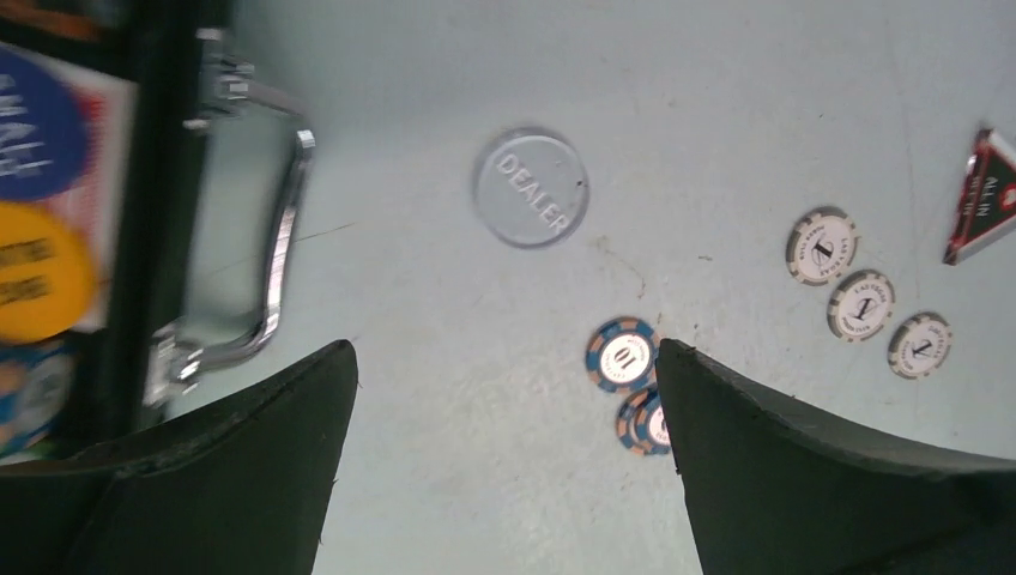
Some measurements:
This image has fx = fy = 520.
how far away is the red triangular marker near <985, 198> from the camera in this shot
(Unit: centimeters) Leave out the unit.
27.6
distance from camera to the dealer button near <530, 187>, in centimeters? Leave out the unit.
22.9
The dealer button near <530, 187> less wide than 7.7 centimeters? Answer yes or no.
yes
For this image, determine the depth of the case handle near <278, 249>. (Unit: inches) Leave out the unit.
8.3
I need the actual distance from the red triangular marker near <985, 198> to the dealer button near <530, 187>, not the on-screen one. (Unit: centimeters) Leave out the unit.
25.2
